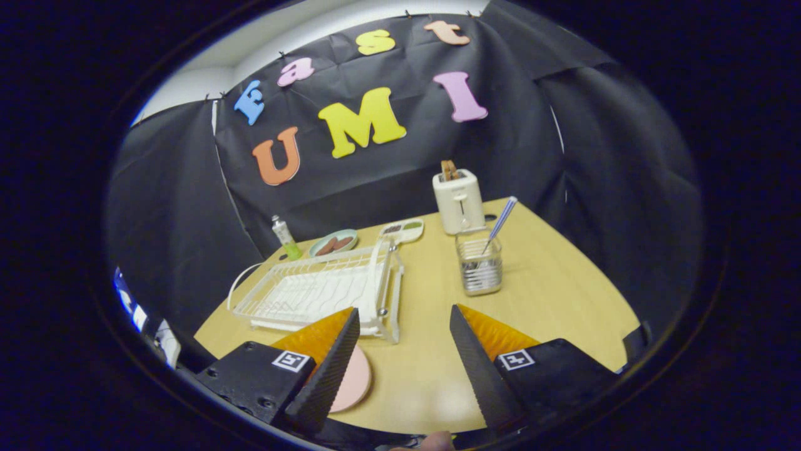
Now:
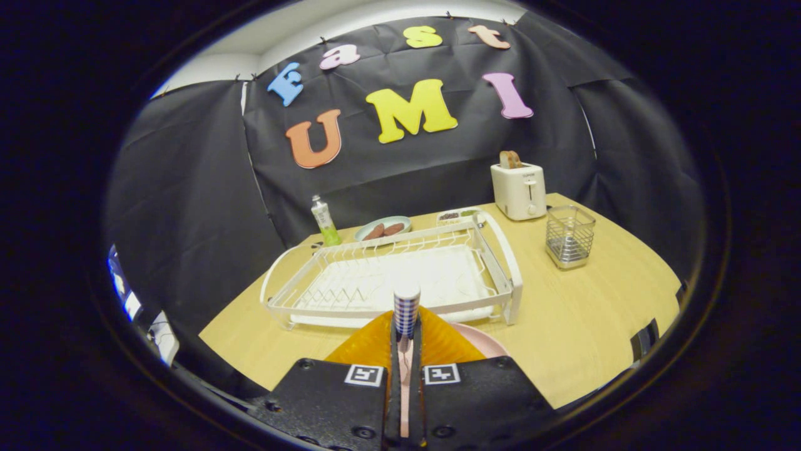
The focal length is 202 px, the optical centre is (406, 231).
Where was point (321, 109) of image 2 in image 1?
[280, 127]
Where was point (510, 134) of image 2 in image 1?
[463, 137]
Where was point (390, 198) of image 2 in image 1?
[345, 210]
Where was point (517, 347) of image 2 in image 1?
[391, 364]
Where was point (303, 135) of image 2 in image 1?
[267, 153]
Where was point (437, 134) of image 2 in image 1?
[386, 145]
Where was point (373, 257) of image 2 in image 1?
[313, 273]
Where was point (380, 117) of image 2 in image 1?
[332, 132]
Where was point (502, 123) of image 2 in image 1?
[453, 127]
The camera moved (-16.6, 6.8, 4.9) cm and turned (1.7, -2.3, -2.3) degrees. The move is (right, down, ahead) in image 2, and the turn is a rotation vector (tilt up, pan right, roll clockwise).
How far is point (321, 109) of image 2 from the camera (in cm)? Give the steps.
In image 1: (280, 127)
Lens distortion: too large to triangulate
Depth by eye ≈ 70.3 cm
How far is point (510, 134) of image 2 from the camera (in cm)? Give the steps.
In image 1: (463, 137)
Lens distortion: too large to triangulate
Depth by eye ≈ 68.1 cm
